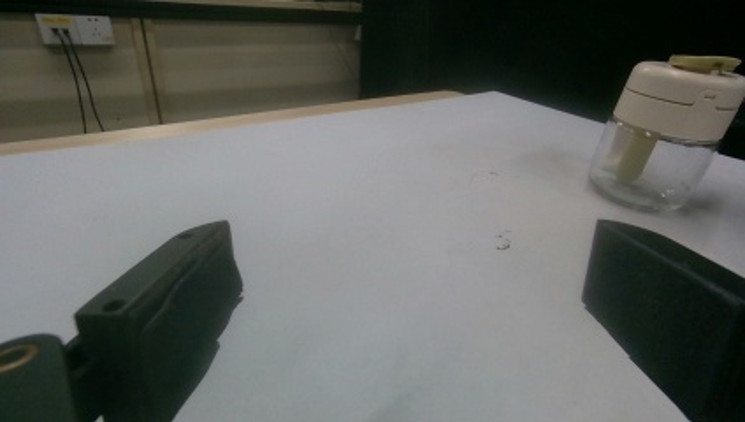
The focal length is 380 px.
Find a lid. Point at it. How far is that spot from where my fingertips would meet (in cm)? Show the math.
Where the fingertips would meet: pixel (407, 233), depth ≈ 11.2 cm
Lid: pixel (684, 92), depth ≈ 28.6 cm
Ahead = object depth - fingertip depth = 28.6 - 11.2 = 17.4 cm
Right of the fingertips ≈ 22.7 cm
Down from the fingertips ≈ -9.6 cm
Distance = √(ahead² + right² + down²) = √(17.4² + 22.7² + (-9.6)²) = 30.2 cm
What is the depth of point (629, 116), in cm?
31.8
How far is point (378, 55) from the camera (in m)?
1.561
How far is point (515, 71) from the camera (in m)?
0.838
